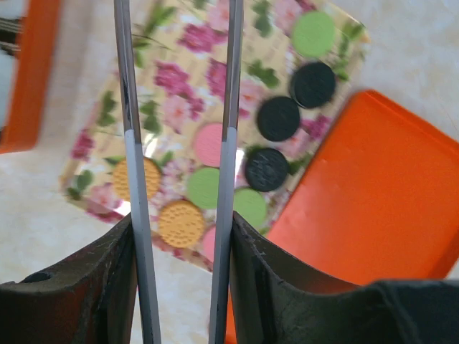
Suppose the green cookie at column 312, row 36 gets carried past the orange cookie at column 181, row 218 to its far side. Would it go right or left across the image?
left
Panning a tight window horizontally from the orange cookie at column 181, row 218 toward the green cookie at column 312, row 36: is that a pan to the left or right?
right
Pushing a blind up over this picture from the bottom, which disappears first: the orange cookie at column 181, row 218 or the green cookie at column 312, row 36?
the orange cookie
